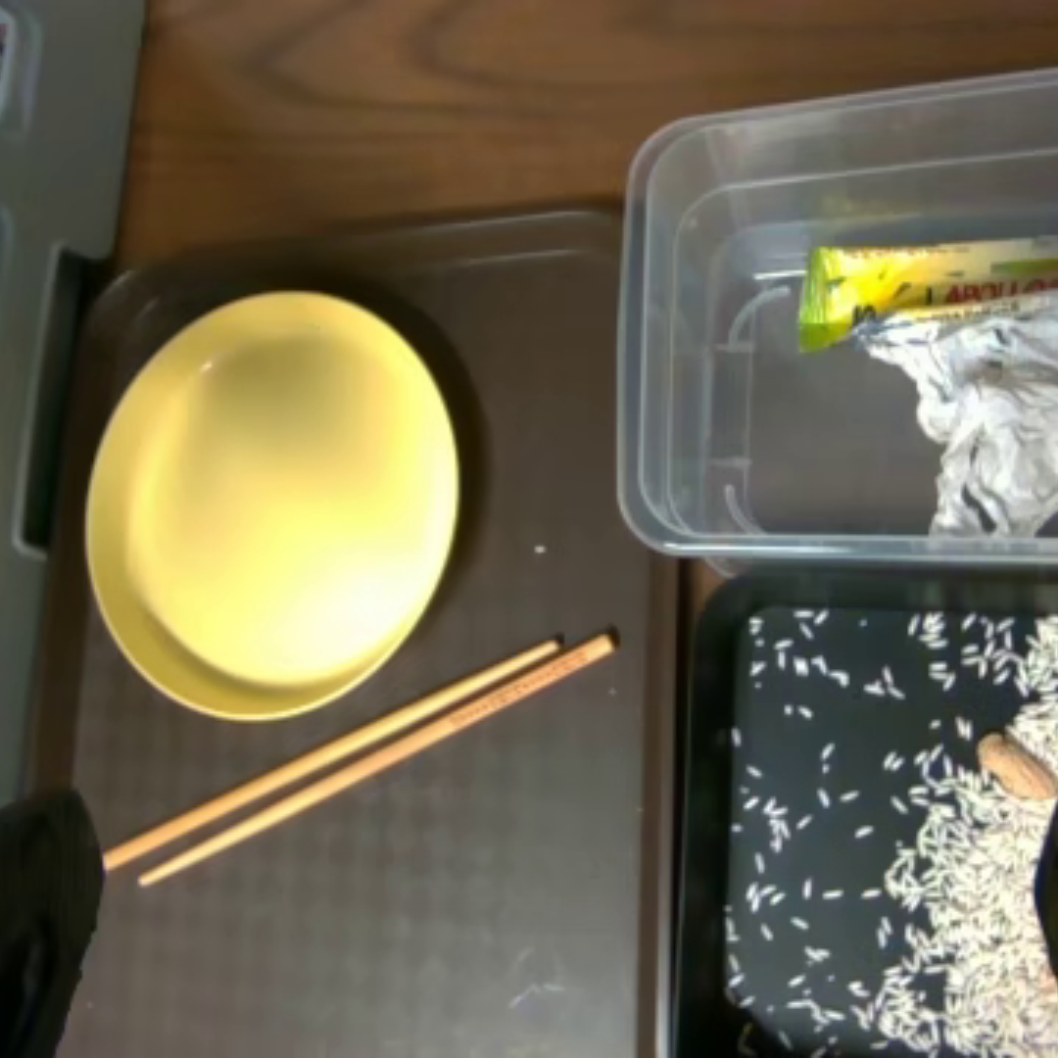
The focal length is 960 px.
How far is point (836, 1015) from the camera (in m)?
0.327
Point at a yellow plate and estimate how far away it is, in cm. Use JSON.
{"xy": [274, 489], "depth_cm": 42.5}
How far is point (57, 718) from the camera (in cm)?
43.9
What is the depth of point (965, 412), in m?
0.321
